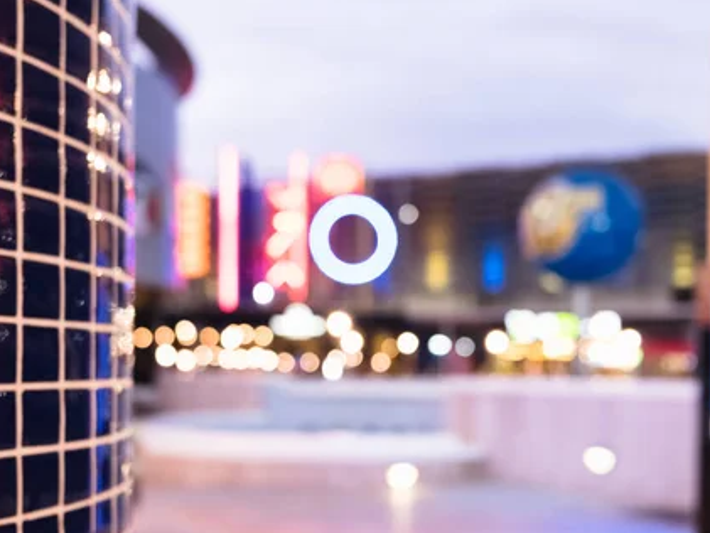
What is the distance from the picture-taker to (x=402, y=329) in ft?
112

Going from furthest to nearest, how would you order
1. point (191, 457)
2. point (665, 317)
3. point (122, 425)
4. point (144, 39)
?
point (665, 317)
point (144, 39)
point (191, 457)
point (122, 425)

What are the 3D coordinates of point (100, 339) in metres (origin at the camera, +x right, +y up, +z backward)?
(-0.53, -0.15, -1.90)

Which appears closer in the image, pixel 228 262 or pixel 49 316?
pixel 49 316

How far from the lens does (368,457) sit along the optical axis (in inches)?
351

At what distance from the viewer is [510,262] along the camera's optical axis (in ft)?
105

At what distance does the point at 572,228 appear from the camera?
835 centimetres

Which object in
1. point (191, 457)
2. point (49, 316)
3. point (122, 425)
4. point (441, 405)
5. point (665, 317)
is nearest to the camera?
point (49, 316)

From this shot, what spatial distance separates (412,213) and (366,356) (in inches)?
226

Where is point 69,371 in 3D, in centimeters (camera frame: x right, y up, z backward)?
(-56, -21, -178)

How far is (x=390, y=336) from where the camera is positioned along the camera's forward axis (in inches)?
1346

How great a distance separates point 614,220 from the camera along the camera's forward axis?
27.3 feet

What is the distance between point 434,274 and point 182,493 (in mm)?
25832

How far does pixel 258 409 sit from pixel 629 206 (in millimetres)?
10697

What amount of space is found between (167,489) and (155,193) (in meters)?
10.7

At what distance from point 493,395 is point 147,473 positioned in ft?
11.7

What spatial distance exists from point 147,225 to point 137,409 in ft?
14.2

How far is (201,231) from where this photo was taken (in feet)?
64.3

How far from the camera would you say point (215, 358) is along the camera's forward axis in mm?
37887

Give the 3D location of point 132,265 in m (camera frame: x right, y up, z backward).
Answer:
(-0.54, 0.00, -2.22)

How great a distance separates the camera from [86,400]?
1833 mm

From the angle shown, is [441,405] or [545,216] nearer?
[545,216]

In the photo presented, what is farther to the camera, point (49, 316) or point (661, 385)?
point (661, 385)
